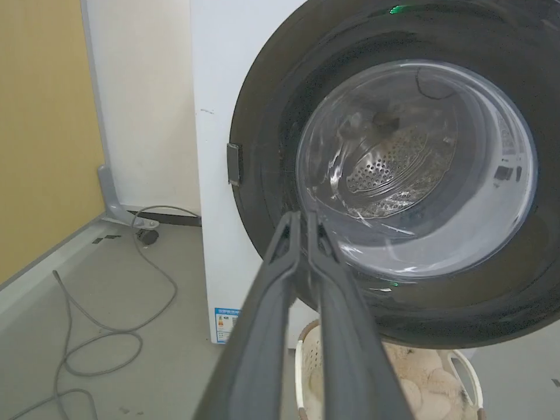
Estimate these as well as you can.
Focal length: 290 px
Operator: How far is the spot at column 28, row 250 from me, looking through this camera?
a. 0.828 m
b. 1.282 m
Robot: a
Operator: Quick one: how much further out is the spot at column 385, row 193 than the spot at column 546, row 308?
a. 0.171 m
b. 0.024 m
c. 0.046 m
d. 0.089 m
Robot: a
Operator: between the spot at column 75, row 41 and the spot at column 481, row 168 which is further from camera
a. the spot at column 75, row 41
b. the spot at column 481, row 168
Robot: a
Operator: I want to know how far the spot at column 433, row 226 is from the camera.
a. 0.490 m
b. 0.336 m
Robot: a
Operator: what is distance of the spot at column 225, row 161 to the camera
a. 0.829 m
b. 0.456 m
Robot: b
